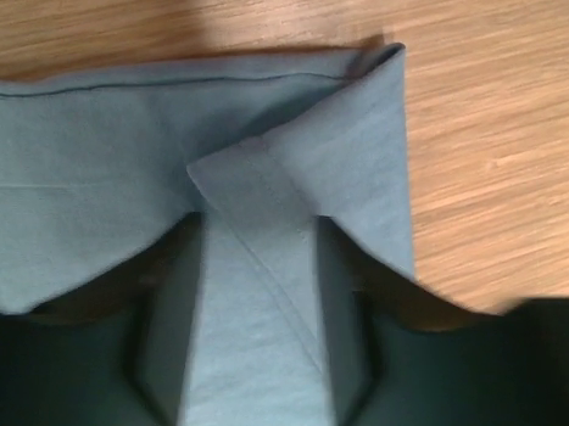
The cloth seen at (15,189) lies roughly 0.07 m from the fingertips.
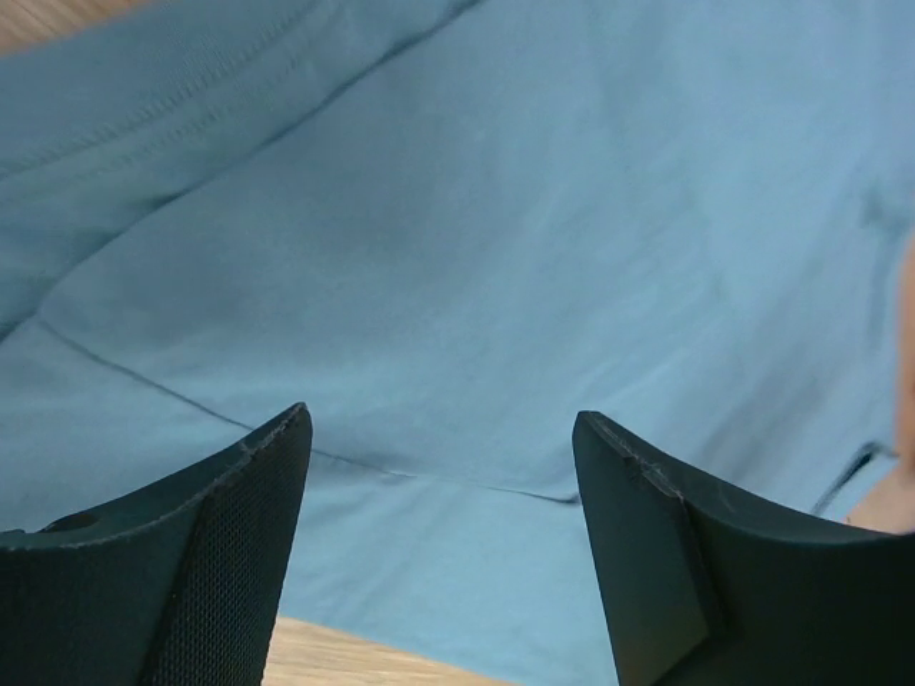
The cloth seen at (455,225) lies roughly 0.08 m from the fingertips.
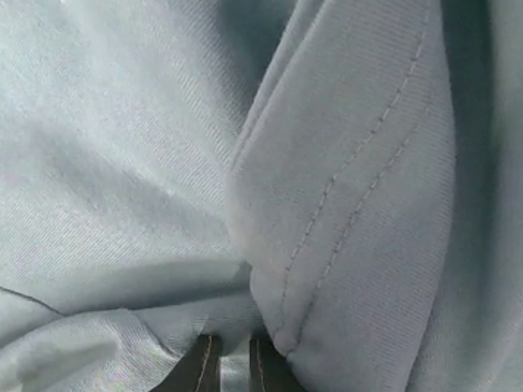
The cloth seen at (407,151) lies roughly 0.07 m from the fingertips.
